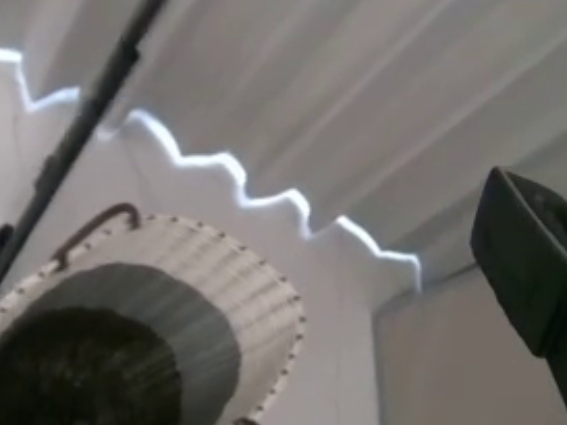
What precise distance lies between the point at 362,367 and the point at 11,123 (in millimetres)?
985

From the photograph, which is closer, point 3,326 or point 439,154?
point 3,326

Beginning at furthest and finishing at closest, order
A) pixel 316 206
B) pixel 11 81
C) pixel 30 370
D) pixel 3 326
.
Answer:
1. pixel 316 206
2. pixel 11 81
3. pixel 30 370
4. pixel 3 326

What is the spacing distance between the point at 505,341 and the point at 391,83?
59.0 centimetres

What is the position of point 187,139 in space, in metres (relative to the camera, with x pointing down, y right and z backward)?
(-0.173, -0.232, -1.592)

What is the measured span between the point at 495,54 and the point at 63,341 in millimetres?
961

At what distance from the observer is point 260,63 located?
139.7 centimetres

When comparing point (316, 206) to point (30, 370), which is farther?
point (316, 206)

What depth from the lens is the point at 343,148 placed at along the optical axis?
1.565m

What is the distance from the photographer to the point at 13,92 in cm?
141.3

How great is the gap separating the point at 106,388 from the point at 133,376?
0.059 m

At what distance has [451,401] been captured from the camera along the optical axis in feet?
4.994

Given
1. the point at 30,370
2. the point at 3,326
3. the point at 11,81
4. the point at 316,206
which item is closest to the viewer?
the point at 3,326

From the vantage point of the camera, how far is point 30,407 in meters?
1.138

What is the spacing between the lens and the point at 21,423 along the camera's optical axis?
111.5 centimetres

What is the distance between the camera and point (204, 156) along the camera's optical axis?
1.630 metres

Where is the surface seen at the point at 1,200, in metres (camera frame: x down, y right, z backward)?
(-0.024, -0.570, -1.287)

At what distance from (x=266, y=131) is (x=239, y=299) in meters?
0.568

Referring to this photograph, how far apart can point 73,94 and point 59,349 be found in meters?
0.609

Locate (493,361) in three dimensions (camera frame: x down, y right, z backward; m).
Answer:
(0.316, 0.432, -1.499)

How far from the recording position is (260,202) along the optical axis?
5.531 ft

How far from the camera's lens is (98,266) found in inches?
39.29
